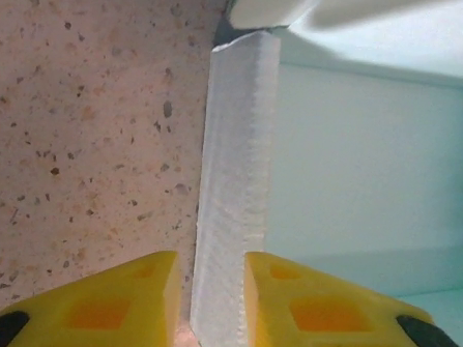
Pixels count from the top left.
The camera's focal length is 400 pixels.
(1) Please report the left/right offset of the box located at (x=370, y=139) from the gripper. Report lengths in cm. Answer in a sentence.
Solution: With respect to the gripper tips, the lateral displacement of the box located at (x=370, y=139) is 6.8 cm right.
